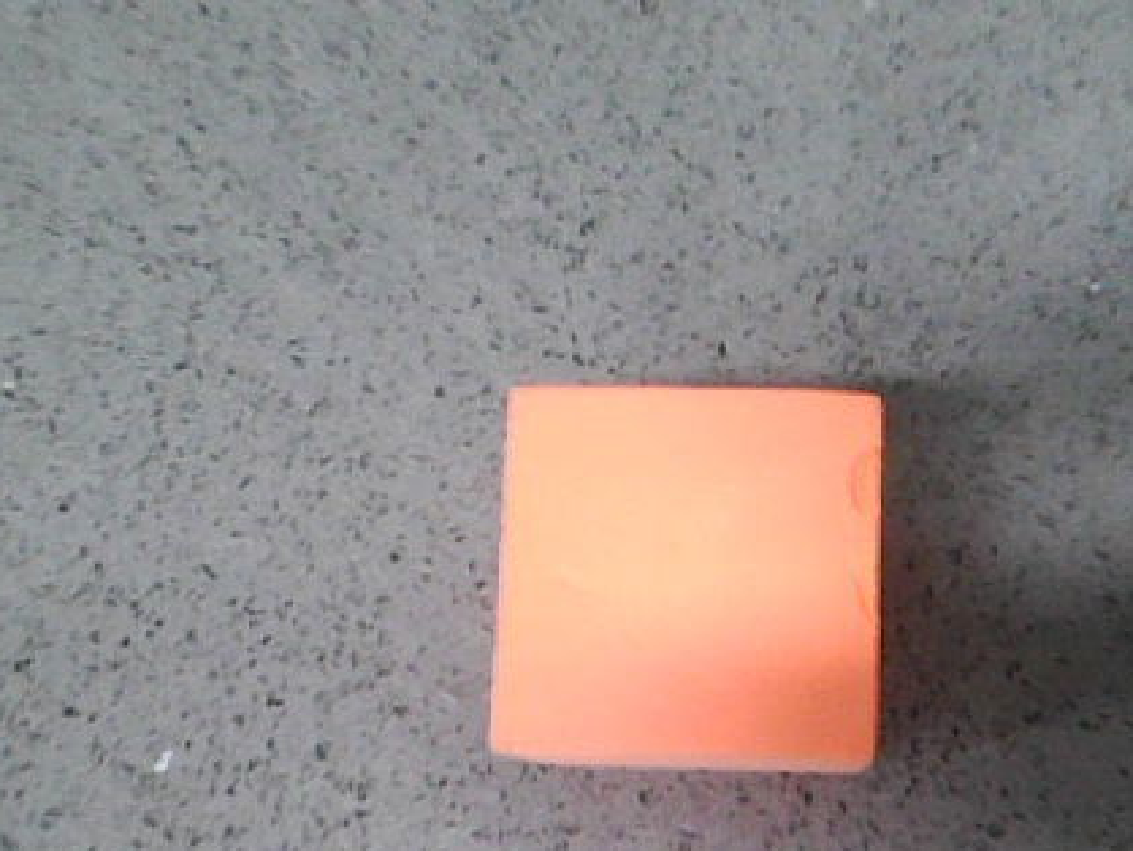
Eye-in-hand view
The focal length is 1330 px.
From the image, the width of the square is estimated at 6.0 centimeters.
